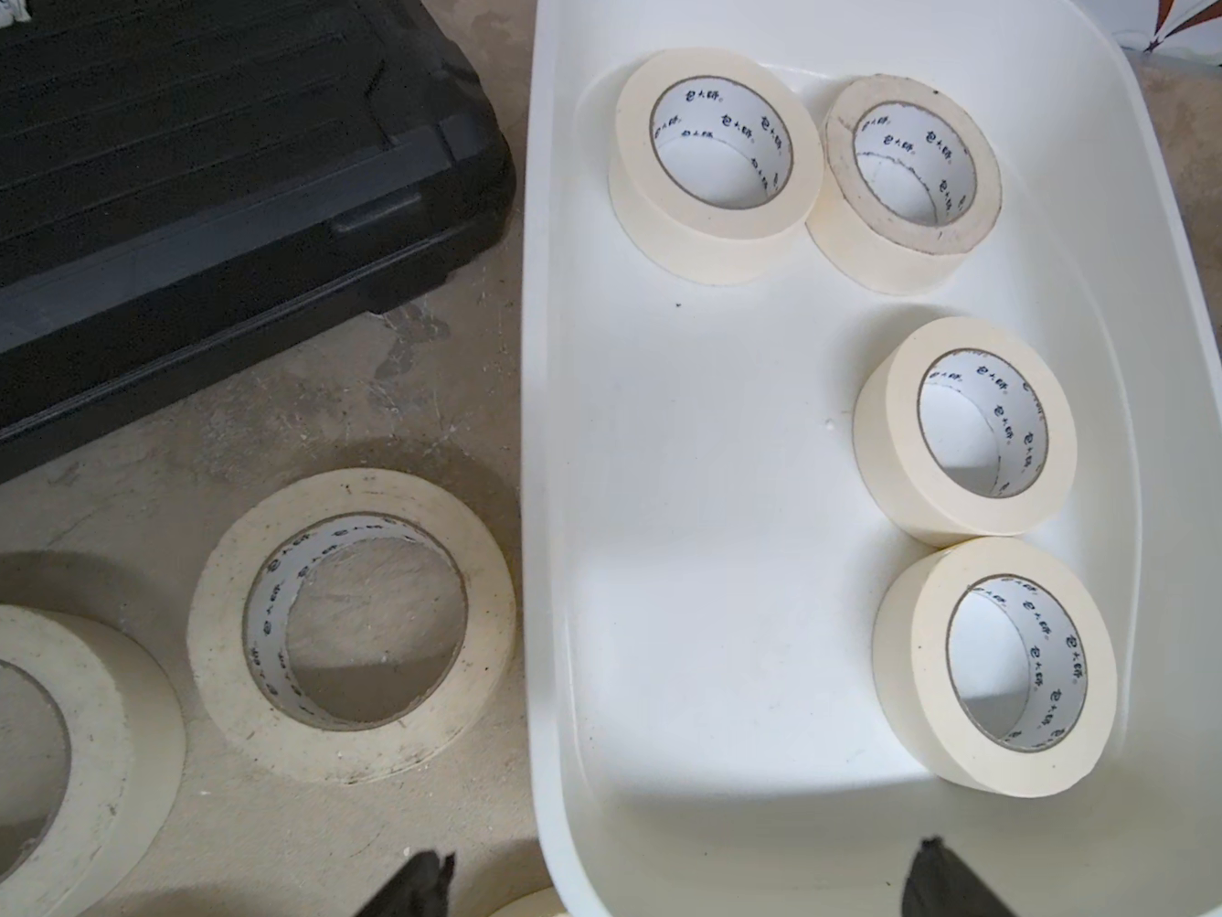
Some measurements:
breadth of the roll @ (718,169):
11.5 centimeters.
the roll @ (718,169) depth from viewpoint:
36.8 centimeters.
